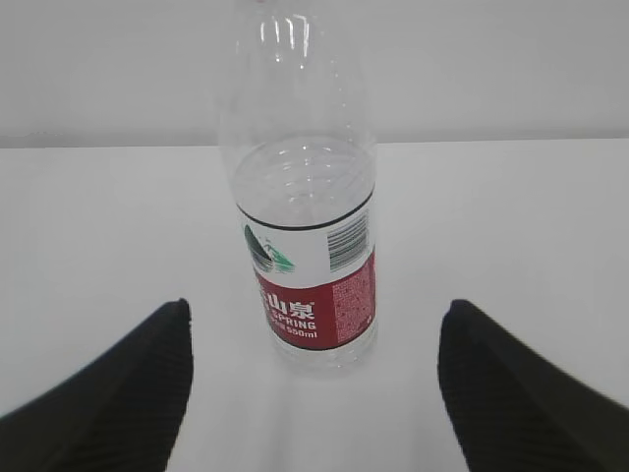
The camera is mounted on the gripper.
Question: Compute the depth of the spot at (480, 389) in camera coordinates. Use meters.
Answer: 0.094

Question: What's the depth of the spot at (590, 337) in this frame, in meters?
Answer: 0.280

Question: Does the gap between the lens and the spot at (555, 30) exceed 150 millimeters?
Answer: yes

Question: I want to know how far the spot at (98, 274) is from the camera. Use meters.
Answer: 0.357

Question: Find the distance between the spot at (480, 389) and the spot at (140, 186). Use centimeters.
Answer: 39.4

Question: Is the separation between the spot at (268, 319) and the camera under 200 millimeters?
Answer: no

